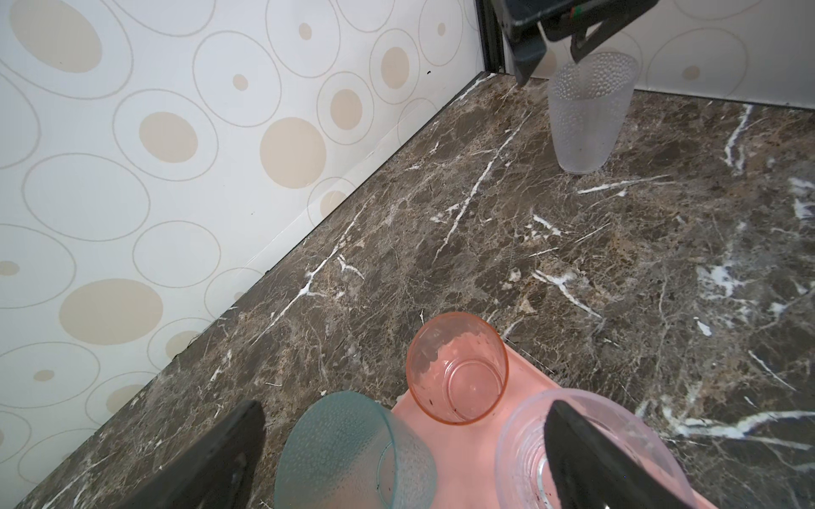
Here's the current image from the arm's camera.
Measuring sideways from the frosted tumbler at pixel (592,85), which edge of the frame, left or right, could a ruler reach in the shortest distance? right
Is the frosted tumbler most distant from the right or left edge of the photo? left
